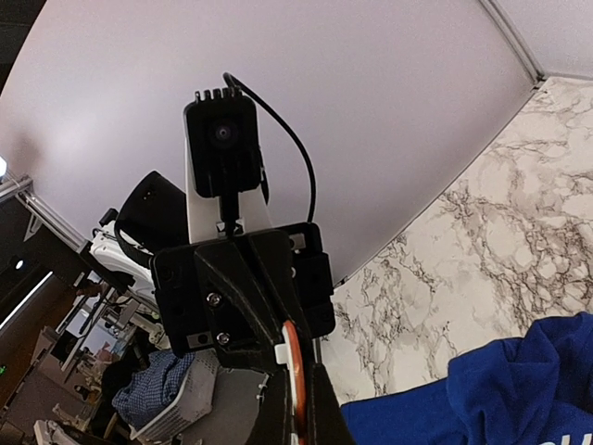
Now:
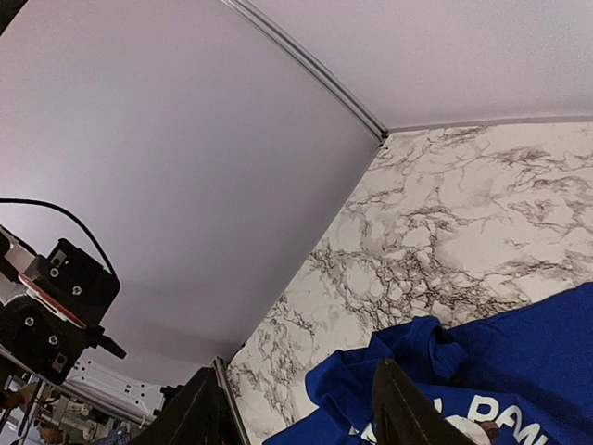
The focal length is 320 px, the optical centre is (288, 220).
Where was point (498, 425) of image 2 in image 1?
out of view
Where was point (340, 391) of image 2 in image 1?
[495, 405]
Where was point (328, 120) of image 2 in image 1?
[481, 45]
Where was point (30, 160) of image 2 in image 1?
[127, 47]
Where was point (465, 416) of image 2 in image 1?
out of view
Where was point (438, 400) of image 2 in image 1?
[588, 436]
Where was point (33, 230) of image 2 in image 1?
[125, 122]
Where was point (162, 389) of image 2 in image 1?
hidden
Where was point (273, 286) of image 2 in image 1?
[390, 222]
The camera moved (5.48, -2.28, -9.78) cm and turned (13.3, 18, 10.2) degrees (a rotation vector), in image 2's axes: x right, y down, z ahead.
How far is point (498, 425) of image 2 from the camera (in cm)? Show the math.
Match in image 1: out of view, so can't triangulate
Estimated depth ≈ 19.5 cm
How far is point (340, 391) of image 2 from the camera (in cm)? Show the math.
Match in image 1: (495, 405)
Lens distortion: too large to triangulate
Estimated depth ≈ 24.8 cm
